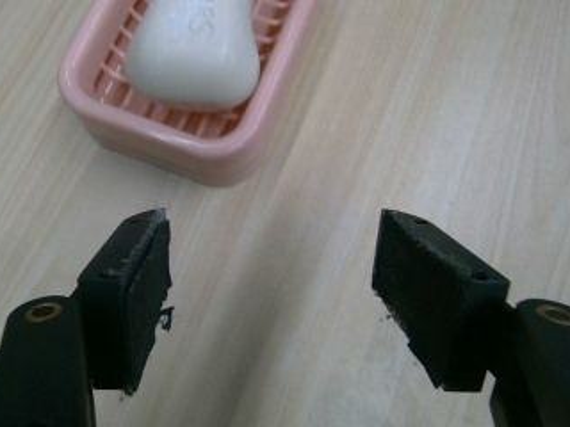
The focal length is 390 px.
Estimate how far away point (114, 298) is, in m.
0.069
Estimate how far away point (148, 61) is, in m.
0.138
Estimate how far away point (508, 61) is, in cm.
18.3
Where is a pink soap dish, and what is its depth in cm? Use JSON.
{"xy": [209, 146], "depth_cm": 14.1}
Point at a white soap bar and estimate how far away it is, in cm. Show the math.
Position in the image: (193, 57)
Edges: (127, 55), (257, 55)
Apparent size = 257 - 127 = 130 px
Real size ≈ 4.8 cm
Distance = focal length × real size / apparent size = 390 × 4.8 / 130 = 14.4 cm
